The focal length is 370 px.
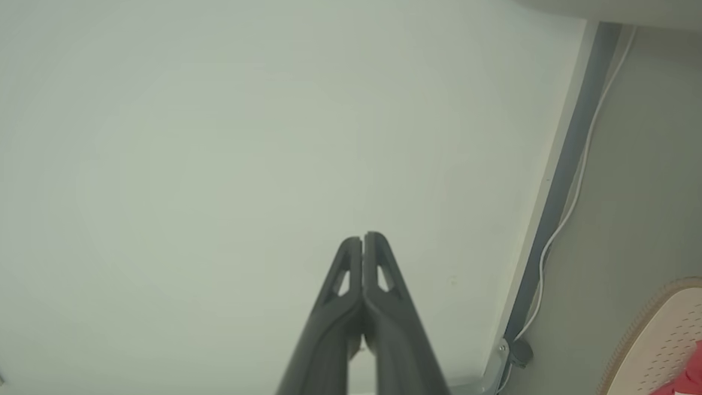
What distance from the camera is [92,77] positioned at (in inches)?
22.51

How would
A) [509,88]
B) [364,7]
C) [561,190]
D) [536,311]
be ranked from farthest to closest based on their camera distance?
[536,311]
[561,190]
[509,88]
[364,7]

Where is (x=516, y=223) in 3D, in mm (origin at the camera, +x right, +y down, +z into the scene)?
(364, 58, 802)

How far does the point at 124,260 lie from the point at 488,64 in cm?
77.7

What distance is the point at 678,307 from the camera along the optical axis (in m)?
0.38

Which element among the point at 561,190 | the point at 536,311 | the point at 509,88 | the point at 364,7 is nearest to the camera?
the point at 364,7

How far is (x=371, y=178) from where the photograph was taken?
712 mm

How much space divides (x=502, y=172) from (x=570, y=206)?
0.17 m

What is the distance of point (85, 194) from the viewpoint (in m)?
0.66

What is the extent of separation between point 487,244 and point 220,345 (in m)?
0.67

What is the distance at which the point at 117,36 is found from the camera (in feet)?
1.81

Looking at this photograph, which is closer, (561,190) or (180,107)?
(180,107)

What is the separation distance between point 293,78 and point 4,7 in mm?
411

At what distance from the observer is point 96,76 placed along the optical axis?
572 millimetres

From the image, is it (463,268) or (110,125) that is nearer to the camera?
(110,125)

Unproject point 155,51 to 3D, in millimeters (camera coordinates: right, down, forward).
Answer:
(-297, -221, 568)

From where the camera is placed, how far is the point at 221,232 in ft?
2.38

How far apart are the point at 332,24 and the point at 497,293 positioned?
2.339ft

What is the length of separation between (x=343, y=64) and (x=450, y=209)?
362 millimetres

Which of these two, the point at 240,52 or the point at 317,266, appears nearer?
the point at 240,52

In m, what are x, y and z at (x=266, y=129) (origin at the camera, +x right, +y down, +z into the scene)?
(-0.148, -0.117, 0.645)

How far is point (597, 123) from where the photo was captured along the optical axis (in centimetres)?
68.5

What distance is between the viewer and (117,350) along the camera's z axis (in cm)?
82.9
